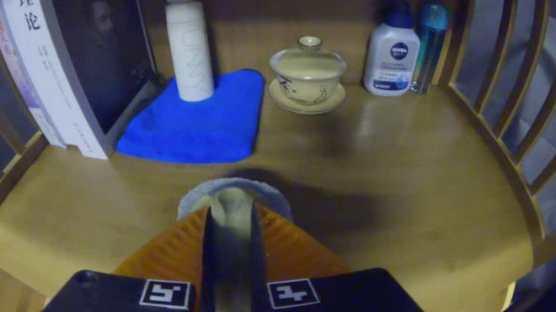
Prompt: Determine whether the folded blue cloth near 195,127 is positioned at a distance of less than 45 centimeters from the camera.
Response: Yes

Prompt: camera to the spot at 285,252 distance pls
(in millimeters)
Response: 104

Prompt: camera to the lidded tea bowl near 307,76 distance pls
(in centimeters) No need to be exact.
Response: 25

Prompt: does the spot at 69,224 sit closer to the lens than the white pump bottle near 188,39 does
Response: Yes

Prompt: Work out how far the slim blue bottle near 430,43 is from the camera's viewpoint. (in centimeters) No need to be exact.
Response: 27

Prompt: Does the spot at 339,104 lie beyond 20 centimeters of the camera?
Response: Yes

